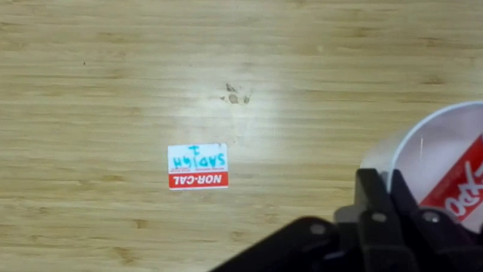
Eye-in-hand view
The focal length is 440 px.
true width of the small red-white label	5.1cm
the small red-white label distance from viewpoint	37.7cm
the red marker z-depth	15.4cm
